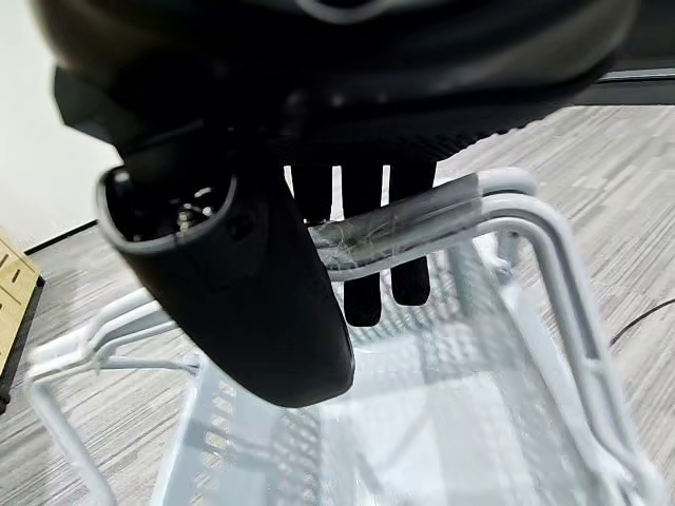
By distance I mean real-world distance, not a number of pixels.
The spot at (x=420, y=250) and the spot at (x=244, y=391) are 9.6 in apart.
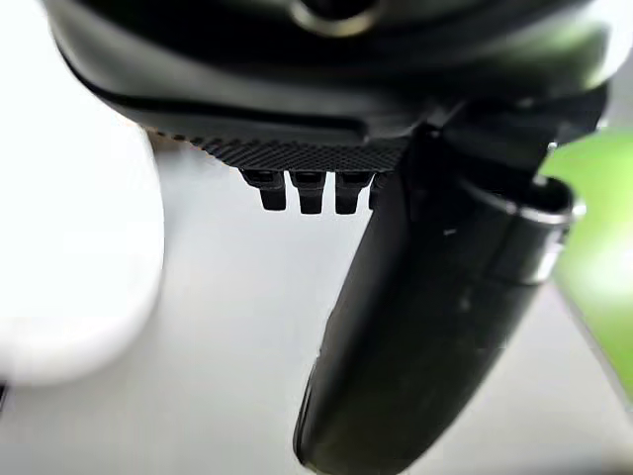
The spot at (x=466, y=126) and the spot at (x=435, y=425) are 2.4 in apart.
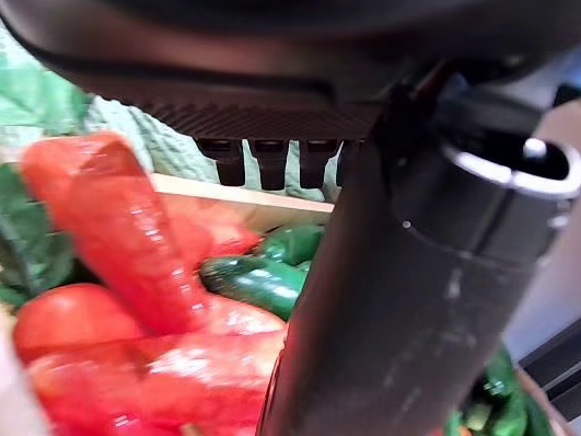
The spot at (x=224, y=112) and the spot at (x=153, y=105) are 0.6 in apart.
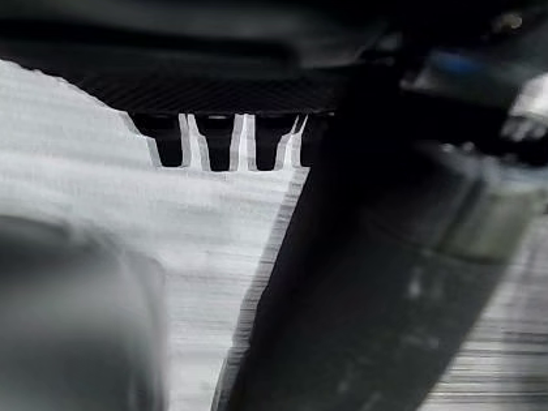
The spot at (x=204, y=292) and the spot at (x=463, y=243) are 22.9 in apart.
